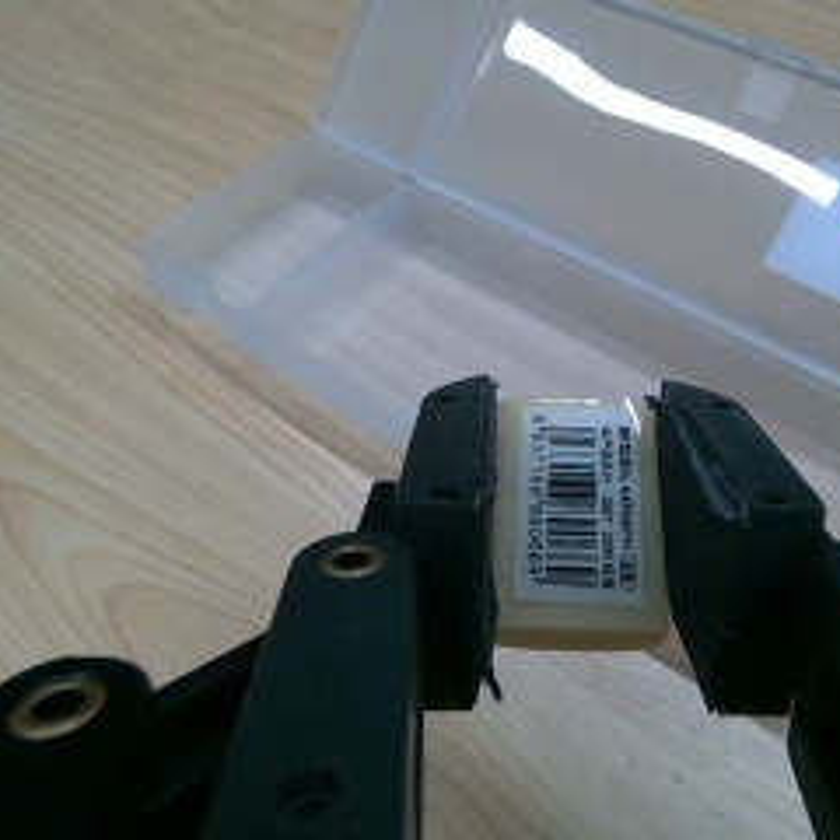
1. Measure the width of the barcode label from the image. Use mm.
15 mm
2. Tell me the distance between the camera and the barcode label. Use mm.
94 mm
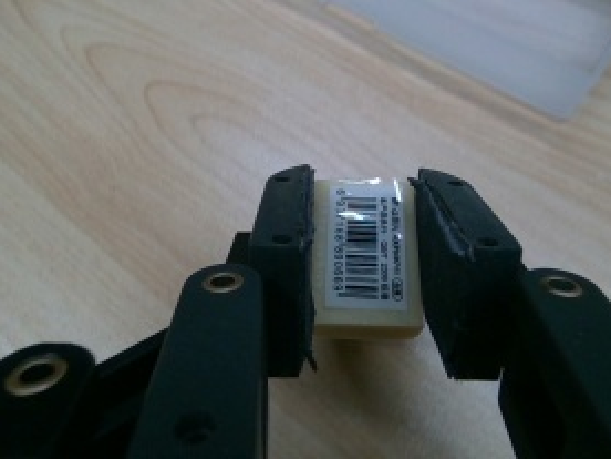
3. Tell me the distance between the camera and the barcode label. Use mm.
92 mm
